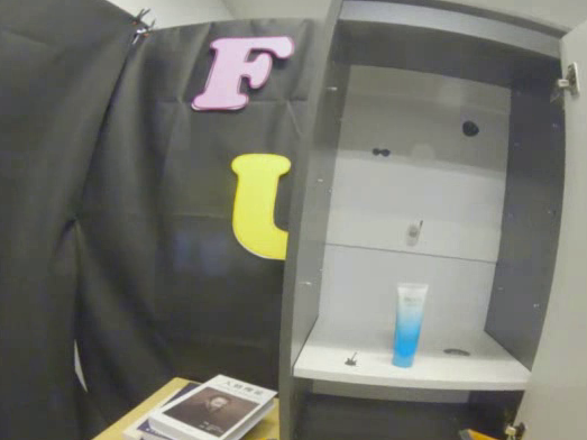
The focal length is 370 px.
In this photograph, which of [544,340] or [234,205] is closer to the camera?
[544,340]

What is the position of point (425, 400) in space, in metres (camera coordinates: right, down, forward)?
(0.274, 0.440, 0.641)

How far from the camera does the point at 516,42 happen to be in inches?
16.30

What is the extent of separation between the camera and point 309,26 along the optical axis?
3.565ft

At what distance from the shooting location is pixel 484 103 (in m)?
0.696

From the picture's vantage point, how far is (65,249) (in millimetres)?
951

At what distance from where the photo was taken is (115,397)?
0.965 metres

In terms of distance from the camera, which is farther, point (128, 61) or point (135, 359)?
point (128, 61)

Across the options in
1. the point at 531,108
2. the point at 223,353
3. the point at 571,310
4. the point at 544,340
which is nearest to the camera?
the point at 571,310

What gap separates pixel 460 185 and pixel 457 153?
0.083 meters

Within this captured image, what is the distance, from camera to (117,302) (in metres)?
0.993

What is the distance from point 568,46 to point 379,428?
0.821 meters

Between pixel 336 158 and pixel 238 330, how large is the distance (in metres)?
0.586

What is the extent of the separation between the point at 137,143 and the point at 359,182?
2.470 feet

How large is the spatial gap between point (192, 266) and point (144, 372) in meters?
0.421

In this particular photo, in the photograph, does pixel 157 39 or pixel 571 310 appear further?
pixel 157 39

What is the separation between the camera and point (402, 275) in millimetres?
698

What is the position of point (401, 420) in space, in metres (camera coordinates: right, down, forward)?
(0.195, 0.439, 0.568)

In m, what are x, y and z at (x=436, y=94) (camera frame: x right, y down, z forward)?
(0.299, -0.332, 0.719)

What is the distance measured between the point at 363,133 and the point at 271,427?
0.809 meters

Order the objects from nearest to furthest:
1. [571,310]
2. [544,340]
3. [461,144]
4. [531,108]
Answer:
[571,310], [544,340], [531,108], [461,144]

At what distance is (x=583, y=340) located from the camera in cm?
27.7

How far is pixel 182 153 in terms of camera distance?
105.5 centimetres
